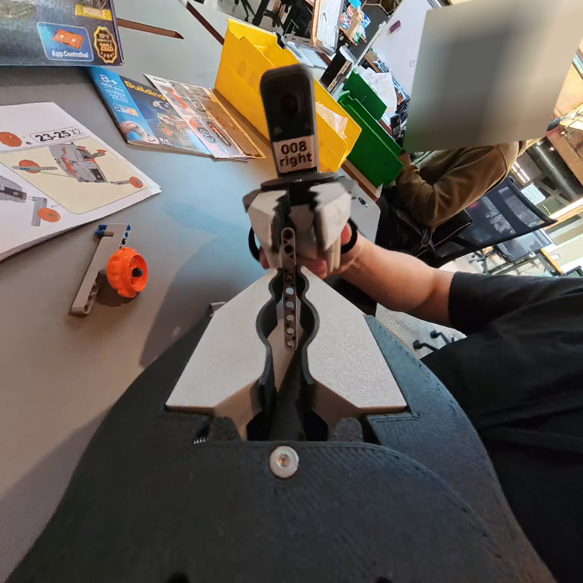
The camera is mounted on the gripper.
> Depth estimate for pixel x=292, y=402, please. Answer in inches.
8.9 inches
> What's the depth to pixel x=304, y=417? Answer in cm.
22.1 centimeters
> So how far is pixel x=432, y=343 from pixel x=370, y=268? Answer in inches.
83.7 inches
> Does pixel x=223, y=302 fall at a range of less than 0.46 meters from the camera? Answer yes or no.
Yes
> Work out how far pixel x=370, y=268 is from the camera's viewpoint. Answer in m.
0.357 meters
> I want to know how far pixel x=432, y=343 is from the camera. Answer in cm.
211.2 centimeters
